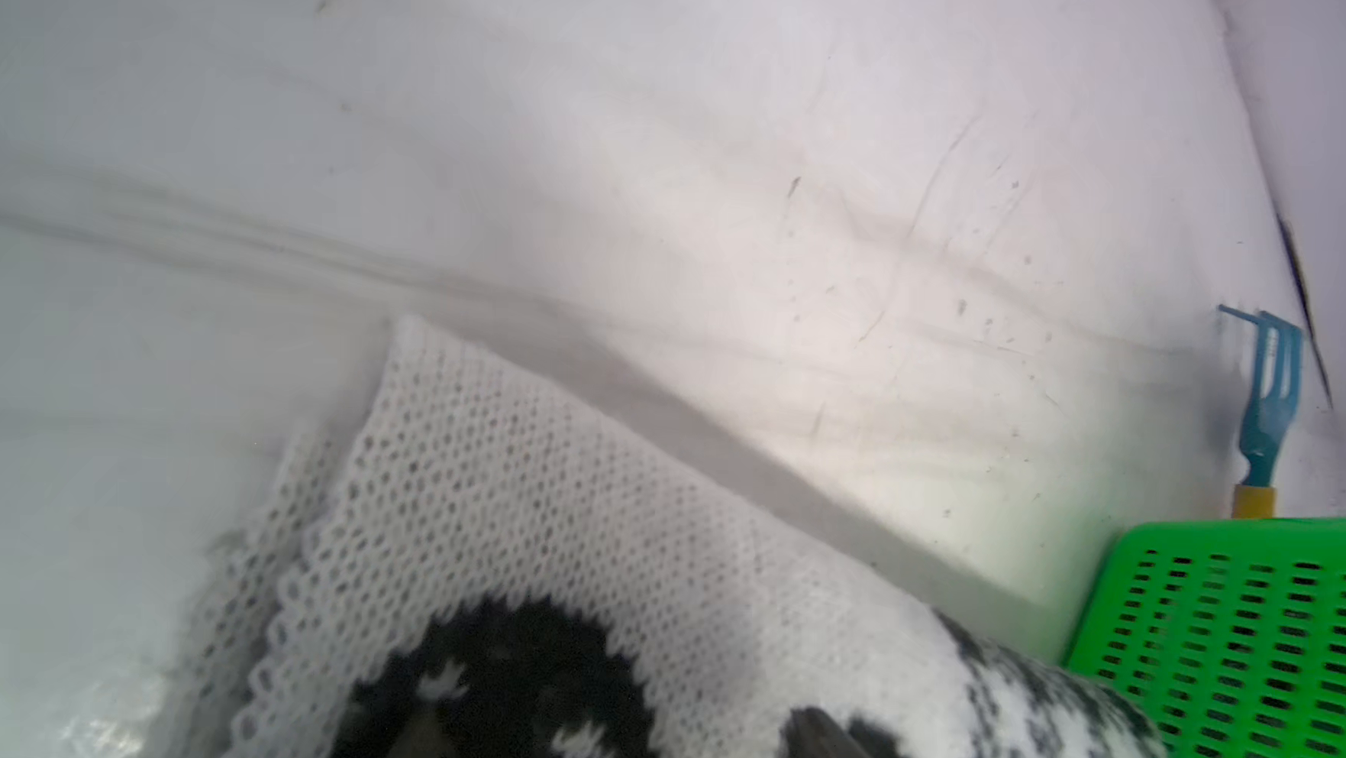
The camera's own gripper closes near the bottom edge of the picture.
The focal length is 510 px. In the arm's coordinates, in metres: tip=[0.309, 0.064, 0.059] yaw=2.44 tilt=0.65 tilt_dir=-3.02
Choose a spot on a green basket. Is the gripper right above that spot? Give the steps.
Green basket: pixel (1223, 621)
Spot straight below the gripper: (623, 735)
Offset right in the picture ≈ 0.276 m
Offset up in the picture ≈ -0.020 m (measured parallel to the ground, though from here the point appears above the landing spot)
Picture right, in the arm's axes = (cos(yaw), sin(yaw)) = (cos(2.44), sin(2.44)) = (-0.764, 0.645)
Picture up, in the arm's axes = (-sin(yaw), cos(yaw)) = (-0.645, -0.764)
Move = offset right · picture right + offset up · picture up = 0.276 · (-0.764, 0.645) + (-0.020) · (-0.645, -0.764) = (-0.198, 0.193) m
New position = tip + move = (0.309, 0.064) + (-0.198, 0.193) = (0.111, 0.257) m
Distance to move = √((-0.198)² + 0.193²) = 0.277 m
Lined up (within 0.02 m)? 0.277 ≥ 0.02, so no
